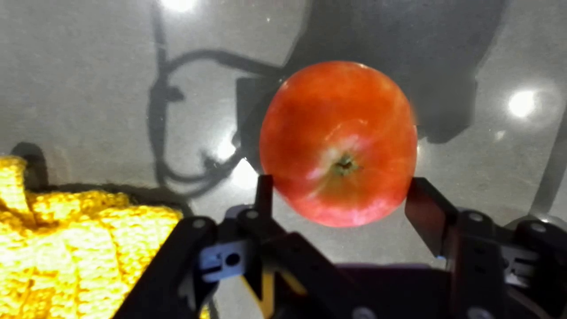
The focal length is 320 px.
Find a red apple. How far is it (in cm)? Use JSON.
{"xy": [339, 128], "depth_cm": 13.8}
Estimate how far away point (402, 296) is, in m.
0.085
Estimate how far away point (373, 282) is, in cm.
9.0
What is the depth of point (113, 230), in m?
0.203
